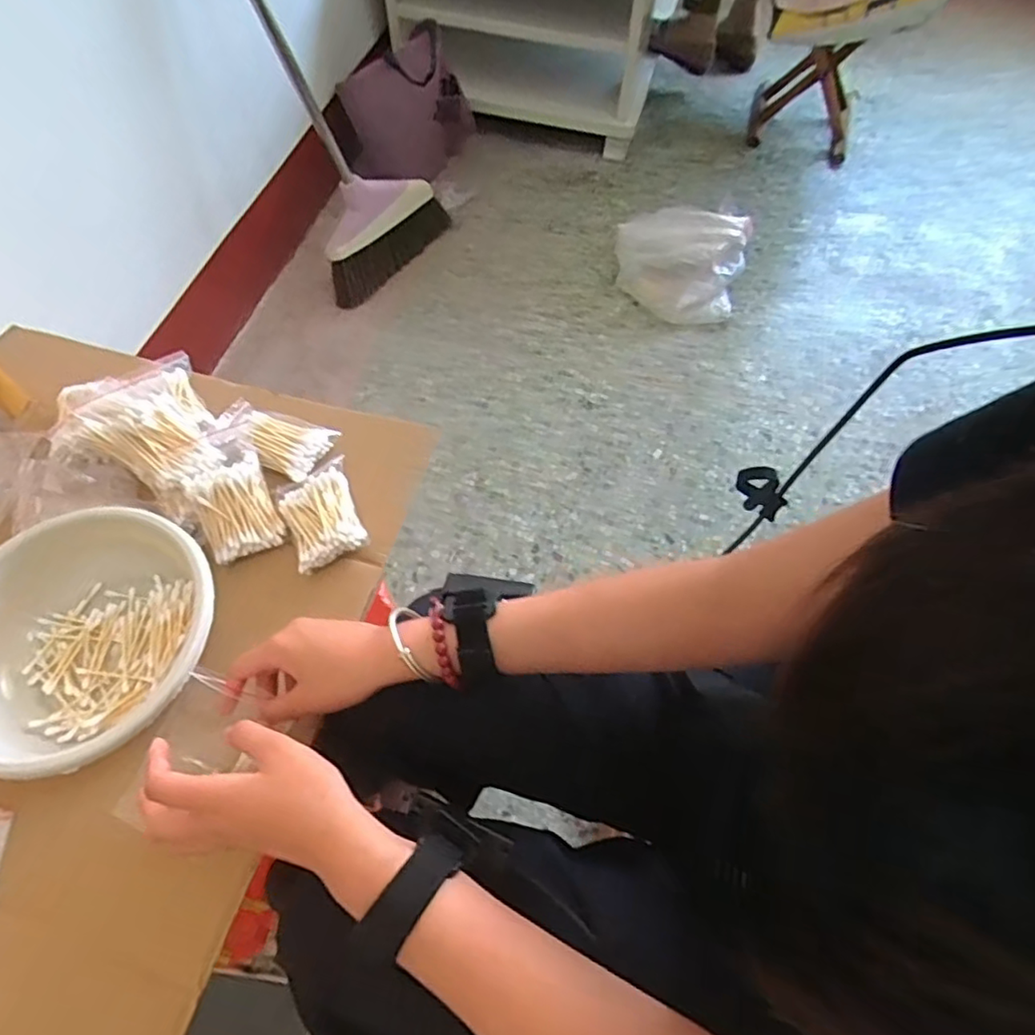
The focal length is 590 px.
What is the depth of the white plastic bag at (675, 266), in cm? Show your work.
Edge pixels: (616, 263), (744, 263)
Actual span ≈ 28.3 cm
Span in pixels = 744 − 616 = 128 px
Distance from the camera = focal length × actual span ÷ span in pixels = 590 × 28.3 ÷ 128 = 130.4 cm
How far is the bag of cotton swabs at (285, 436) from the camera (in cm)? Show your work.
Edge pixels: (214, 422), (324, 458)
Actual span ≈ 11.0 cm
Span in pixels = √((324 − 214)² + (458 − 422)²) = 116 px
Distance from the camera = focal length × actual span ÷ span in pixels = 590 × 11.0 ÷ 116 = 55.9 cm
